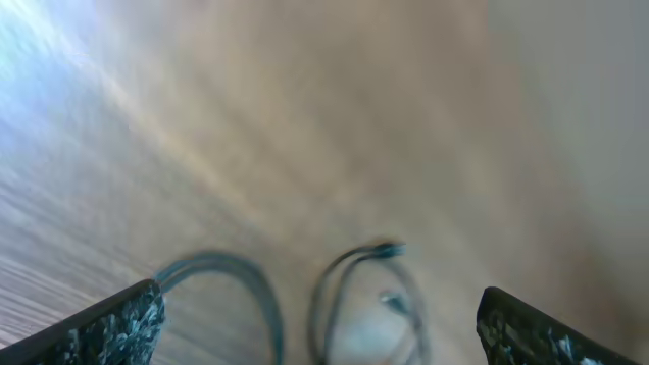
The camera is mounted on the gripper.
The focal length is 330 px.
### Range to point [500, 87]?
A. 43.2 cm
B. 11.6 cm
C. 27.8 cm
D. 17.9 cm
A. 43.2 cm

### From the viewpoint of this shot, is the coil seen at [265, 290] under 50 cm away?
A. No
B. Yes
B. Yes

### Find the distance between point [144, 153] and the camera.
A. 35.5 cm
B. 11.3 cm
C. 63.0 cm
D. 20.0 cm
D. 20.0 cm

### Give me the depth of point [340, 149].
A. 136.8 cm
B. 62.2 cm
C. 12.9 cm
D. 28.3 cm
D. 28.3 cm

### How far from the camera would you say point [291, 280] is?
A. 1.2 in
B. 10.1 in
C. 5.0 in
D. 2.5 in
B. 10.1 in

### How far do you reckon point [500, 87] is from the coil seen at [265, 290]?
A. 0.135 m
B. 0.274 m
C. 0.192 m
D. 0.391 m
D. 0.391 m

